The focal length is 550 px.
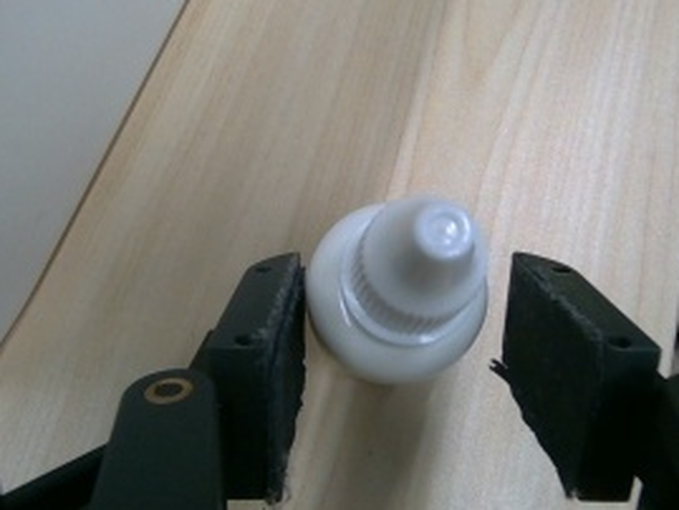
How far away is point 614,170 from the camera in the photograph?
6.05 inches

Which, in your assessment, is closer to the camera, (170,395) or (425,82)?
(170,395)

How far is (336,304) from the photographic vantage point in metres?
0.091

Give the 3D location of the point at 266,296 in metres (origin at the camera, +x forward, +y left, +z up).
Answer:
(0.086, 0.011, -0.007)

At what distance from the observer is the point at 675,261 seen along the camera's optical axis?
0.486ft

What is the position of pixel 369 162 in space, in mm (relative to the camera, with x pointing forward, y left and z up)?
(151, -9, 25)

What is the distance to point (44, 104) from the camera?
108mm

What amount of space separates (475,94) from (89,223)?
11.1cm

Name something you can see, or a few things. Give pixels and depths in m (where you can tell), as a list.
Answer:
- small white bottle (400, 296)
- pale wood table (528, 97): 0.158 m

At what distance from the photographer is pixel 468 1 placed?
16.4 cm

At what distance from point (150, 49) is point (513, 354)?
11.3 centimetres

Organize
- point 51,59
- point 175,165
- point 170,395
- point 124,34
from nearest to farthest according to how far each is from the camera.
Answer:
point 170,395 < point 51,59 < point 124,34 < point 175,165

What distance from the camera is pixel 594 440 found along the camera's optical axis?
7.2cm

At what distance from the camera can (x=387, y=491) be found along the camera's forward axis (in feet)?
0.433

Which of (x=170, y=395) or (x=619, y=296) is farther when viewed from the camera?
(x=619, y=296)

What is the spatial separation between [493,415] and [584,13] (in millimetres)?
123

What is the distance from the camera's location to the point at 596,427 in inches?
2.80

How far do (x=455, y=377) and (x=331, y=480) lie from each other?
4.0 centimetres
